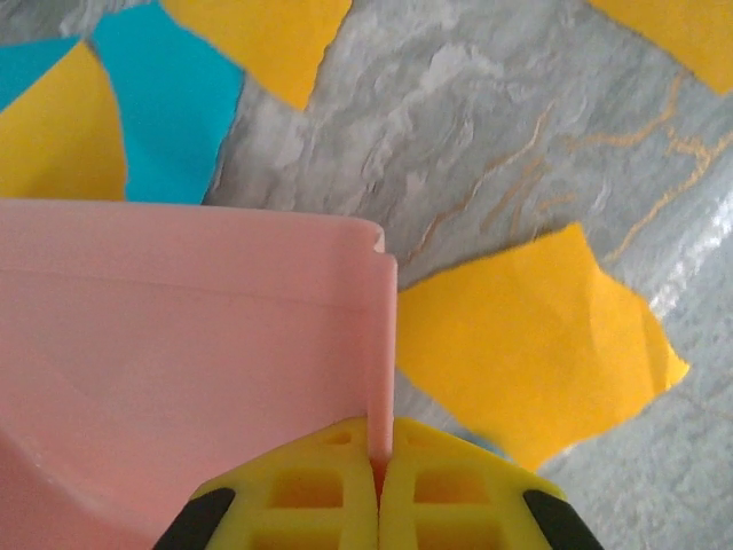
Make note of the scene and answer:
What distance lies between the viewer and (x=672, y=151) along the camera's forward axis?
0.10m

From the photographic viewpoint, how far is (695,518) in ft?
0.41

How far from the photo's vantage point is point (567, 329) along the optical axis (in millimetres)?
116

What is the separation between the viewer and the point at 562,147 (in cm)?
10.4

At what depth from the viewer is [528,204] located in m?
0.11

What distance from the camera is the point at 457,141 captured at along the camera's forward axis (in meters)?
0.11

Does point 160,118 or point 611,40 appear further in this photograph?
point 160,118

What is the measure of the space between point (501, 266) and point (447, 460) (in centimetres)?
5.8

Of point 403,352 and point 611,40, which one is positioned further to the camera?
point 403,352

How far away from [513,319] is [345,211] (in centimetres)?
5.2

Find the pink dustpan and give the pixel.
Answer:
(173,332)

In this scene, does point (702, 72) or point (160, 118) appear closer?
point (702, 72)

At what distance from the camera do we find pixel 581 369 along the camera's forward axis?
118 millimetres

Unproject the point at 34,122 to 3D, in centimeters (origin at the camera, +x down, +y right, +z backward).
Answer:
(-4.3, -9.5, -12.6)

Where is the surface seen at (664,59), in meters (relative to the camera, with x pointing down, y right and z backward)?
(-0.047, 0.063, -0.096)

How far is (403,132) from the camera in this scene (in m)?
0.11

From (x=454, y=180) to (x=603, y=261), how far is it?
0.04 meters

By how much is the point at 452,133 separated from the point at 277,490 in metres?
0.09
